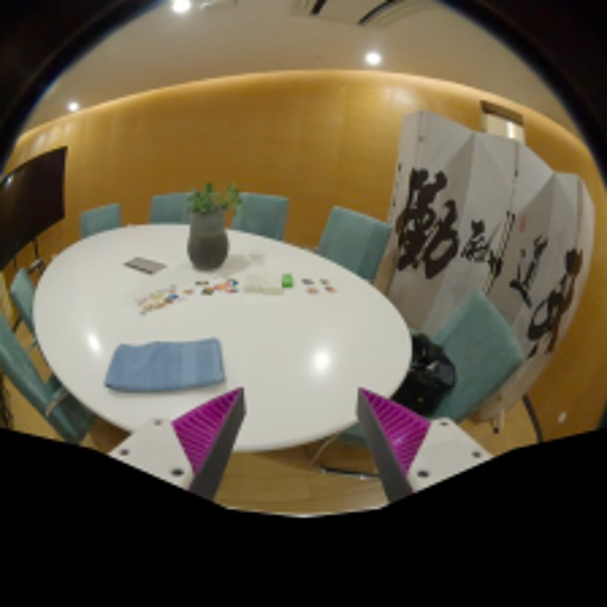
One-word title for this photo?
Boardroom
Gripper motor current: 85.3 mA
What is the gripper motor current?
The gripper motor current is 85.3 mA.
camera to the spot at pixel (x=283, y=315) distance pls
I need it in cm. Digits only.
83.0
For this image, is the white oval table @ (x=326, y=353) less than 40 centimetres away from the camera?
no
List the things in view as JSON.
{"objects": ["white table", "teal chairs", "potted plant", "folded blue cloth", "folding screen with calligraphy", "black bag", "dark wall display", "small colorful pieces", "gripper fingers", "ceiling lights"]}
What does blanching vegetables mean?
Briefly boiling, then chilling them in ice water.
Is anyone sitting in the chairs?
No, they're all empty.
